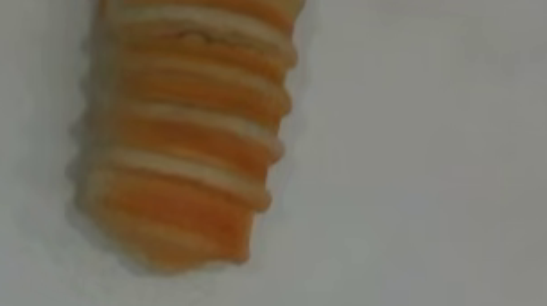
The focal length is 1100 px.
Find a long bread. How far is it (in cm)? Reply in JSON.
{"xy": [196, 45], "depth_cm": 32.3}
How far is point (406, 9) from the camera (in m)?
0.383
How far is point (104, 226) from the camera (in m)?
0.327
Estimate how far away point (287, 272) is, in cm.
36.0
